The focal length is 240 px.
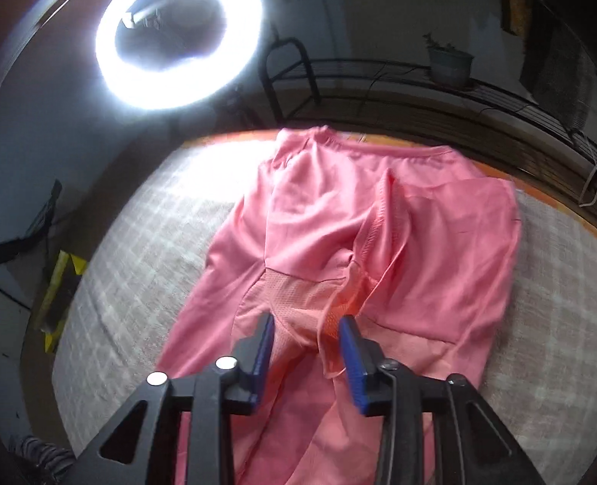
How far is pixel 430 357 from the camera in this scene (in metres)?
0.12

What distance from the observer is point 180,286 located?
21.2 cm

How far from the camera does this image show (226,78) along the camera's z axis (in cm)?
30.6

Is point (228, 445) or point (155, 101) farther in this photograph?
point (155, 101)

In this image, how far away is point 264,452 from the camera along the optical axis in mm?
112

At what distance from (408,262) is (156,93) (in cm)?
38.5

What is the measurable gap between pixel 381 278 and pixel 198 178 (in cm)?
29.3

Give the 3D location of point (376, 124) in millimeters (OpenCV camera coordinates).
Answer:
(291, -452, 778)

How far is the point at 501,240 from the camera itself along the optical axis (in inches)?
5.18

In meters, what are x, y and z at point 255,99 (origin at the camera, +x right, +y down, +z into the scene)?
(-0.251, -0.847, 1.188)

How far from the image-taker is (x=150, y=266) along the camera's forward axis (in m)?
0.25

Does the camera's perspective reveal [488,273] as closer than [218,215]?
Yes

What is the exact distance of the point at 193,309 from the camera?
18.7 centimetres

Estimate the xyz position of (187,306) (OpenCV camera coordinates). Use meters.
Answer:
(-0.100, 0.056, 0.190)

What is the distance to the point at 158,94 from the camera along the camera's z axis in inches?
10.01

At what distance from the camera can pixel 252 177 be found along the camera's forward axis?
0.814 feet

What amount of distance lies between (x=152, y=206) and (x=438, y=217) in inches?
15.81

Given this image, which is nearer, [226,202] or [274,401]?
[274,401]

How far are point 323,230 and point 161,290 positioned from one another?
0.18 meters

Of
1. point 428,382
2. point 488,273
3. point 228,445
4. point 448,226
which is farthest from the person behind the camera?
point 448,226

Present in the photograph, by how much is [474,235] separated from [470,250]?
0.049 ft

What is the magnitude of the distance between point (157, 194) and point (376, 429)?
436mm

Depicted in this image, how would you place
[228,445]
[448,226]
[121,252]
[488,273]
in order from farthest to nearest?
[121,252] > [448,226] > [488,273] > [228,445]
